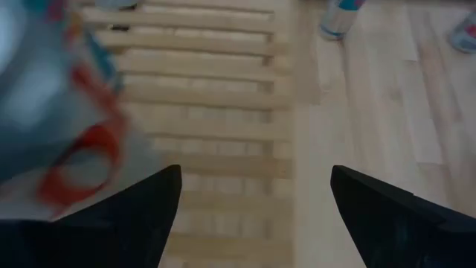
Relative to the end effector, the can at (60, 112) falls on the left.
